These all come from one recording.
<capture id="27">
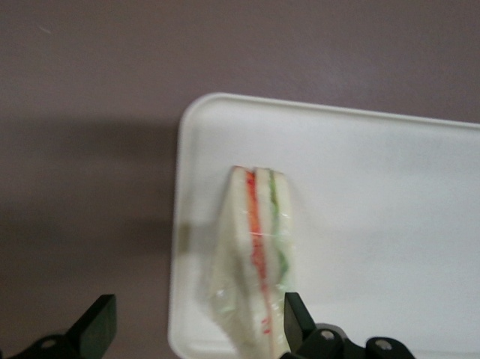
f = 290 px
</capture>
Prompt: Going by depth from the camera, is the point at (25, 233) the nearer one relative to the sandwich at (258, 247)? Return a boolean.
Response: false

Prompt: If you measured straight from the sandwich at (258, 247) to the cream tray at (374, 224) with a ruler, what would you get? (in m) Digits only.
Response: 0.133

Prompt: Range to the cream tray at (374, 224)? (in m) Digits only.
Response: 0.285

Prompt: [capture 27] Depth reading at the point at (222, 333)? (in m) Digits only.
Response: 0.299

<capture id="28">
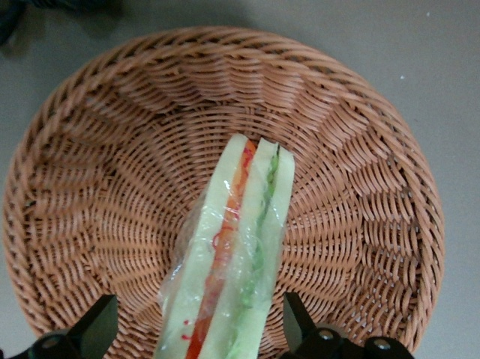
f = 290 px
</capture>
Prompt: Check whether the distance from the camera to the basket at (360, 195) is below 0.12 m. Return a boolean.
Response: false

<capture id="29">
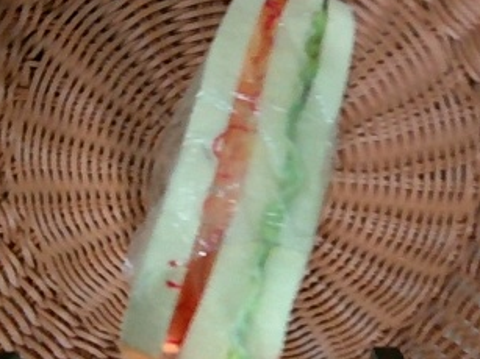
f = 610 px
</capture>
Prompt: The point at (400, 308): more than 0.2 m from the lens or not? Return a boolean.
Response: true

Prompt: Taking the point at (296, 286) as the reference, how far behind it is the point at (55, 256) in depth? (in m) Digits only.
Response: 0.060

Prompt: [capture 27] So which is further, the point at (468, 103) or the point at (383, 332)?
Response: point at (383, 332)

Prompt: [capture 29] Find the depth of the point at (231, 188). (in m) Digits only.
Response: 0.213

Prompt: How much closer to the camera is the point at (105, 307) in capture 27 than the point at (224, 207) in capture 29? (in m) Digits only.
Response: 0.083

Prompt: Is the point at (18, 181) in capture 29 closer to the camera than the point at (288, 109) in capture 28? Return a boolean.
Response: false

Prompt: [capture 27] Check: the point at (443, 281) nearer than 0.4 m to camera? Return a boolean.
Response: true

